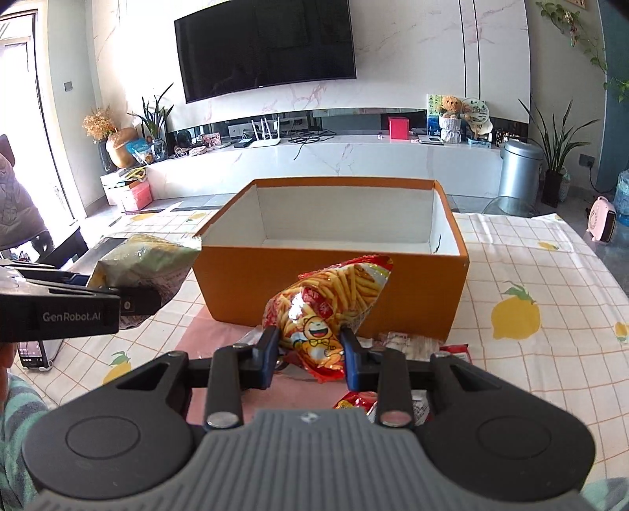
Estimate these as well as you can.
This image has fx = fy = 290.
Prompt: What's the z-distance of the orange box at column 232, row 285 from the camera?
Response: 31.5 cm

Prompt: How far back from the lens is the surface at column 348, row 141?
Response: 160.6 cm

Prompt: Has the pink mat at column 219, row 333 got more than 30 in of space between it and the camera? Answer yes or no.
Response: no

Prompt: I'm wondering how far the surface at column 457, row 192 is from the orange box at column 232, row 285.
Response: 164.4 cm

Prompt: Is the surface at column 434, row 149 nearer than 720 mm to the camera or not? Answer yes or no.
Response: no

